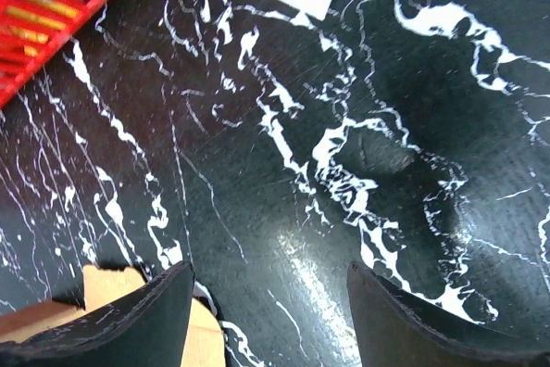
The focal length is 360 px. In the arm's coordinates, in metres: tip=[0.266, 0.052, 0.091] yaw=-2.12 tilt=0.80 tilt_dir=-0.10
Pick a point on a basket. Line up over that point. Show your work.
Basket: at (19, 32)
Going straight down, the gripper lands at: (326, 237)
Error right in the picture ≈ -0.191 m
Error up in the picture ≈ 0.128 m
Picture right, in the arm's axes = (cos(yaw), sin(yaw)) = (cos(-2.12), sin(-2.12)) = (-0.522, -0.853)
Picture up, in the arm's axes = (-sin(yaw), cos(yaw)) = (0.853, -0.522)
Move = error right * picture right + error up * picture up = -0.191 * (-0.522, -0.853) + 0.128 * (0.853, -0.522) = (0.209, 0.096) m
Goal = tip + move = (0.266, 0.052) + (0.209, 0.096) = (0.475, 0.148) m
Distance to move = sqrt(0.209^2 + 0.096^2) = 0.230 m
Lined up before the move (within 0.02 m)? 0.230 >= 0.02, so no
